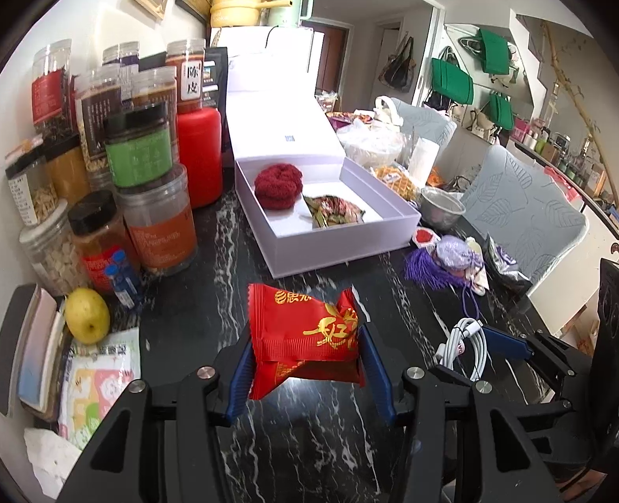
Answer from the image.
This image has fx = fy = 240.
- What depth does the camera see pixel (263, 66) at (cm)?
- 54 cm or so.
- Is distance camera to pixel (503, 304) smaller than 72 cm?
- Yep.
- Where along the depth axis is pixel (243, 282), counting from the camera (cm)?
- About 26 cm.
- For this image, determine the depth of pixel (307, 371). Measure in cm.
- 10 cm, roughly.
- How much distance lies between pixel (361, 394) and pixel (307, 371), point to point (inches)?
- roughly 5 in
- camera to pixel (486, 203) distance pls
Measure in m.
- I'd estimate 0.62 m.
